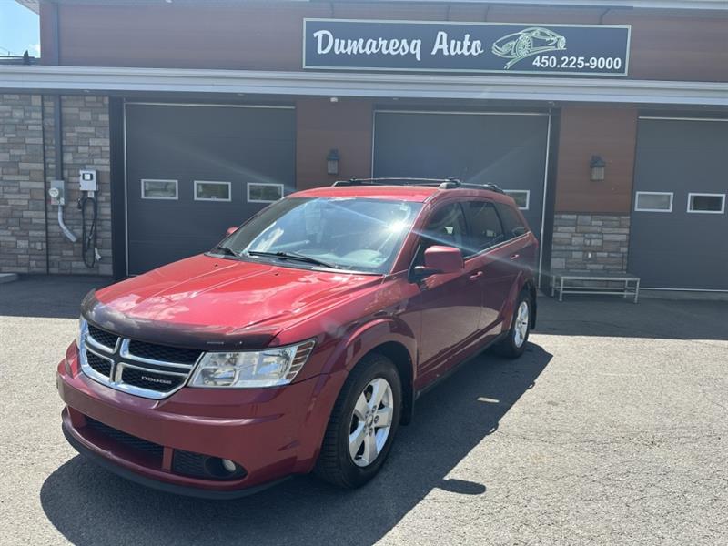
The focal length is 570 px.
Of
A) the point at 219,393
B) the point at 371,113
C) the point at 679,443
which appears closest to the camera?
the point at 219,393

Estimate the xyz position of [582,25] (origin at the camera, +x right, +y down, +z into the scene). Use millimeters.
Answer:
(3710, -4189, 9641)

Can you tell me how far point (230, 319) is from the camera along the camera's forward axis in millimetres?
2848

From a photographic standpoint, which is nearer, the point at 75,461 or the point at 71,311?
the point at 75,461

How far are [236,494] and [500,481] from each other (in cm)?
161

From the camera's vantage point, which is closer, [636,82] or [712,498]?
[712,498]

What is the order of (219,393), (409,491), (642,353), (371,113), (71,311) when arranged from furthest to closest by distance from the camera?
(371,113)
(71,311)
(642,353)
(409,491)
(219,393)

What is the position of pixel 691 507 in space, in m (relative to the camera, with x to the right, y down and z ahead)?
(1.83, 1.31, 3.17)

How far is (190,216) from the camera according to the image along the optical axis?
10570mm

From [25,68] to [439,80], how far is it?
21.4ft

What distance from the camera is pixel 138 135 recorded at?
10508 mm

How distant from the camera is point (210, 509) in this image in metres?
3.04

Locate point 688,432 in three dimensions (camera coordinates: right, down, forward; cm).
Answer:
(240, 118, 421)

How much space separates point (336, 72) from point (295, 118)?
112 cm

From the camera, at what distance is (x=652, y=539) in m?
2.87

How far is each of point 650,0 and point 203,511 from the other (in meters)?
10.3

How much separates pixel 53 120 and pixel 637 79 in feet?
33.9

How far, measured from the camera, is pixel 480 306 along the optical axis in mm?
4844

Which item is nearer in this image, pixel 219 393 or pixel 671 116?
pixel 219 393

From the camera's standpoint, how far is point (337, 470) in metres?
3.05

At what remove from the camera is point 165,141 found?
10508 millimetres

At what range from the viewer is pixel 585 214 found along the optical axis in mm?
10195

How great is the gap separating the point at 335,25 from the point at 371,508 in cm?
867
